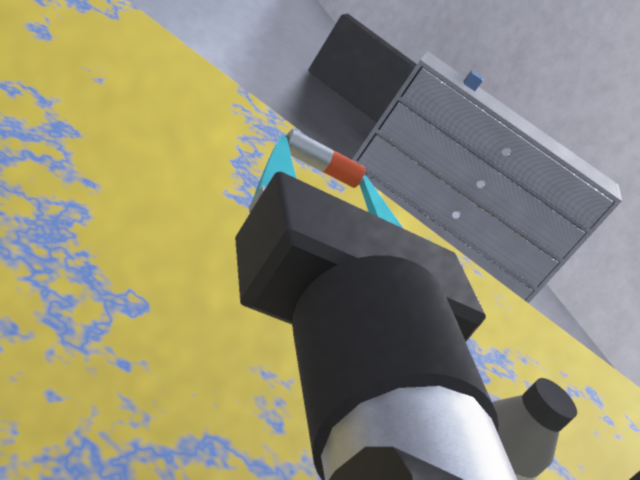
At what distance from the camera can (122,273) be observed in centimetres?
52.0

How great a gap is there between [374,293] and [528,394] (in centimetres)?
20.9

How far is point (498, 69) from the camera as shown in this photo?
3.800 m

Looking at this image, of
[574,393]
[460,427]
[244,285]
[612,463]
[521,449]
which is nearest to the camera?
[460,427]

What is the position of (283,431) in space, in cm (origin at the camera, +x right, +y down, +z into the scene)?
(-2.3, 11.8, 48.7)

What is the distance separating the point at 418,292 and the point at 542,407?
194 mm

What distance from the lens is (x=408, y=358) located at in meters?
0.269

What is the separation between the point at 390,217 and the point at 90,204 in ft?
0.770

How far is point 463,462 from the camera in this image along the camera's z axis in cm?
23.6

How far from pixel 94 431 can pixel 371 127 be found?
134.59 inches

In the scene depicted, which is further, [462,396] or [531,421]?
[531,421]

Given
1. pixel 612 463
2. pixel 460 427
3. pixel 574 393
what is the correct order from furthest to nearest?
1. pixel 574 393
2. pixel 612 463
3. pixel 460 427

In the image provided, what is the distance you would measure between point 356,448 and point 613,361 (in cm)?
313.1

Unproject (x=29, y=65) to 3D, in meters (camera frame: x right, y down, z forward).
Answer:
(-0.243, -0.146, 0.661)

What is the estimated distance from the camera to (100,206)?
564mm

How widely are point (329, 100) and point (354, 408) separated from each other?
3.535 metres

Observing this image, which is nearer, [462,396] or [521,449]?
[462,396]

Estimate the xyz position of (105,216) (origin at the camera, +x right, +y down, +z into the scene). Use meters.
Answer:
(-0.152, -0.017, 0.558)

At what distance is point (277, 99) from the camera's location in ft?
11.110

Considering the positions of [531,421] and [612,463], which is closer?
[531,421]

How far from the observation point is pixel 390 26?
14.605 ft

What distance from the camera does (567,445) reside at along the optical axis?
2.155 feet

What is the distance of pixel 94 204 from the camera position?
0.562 metres
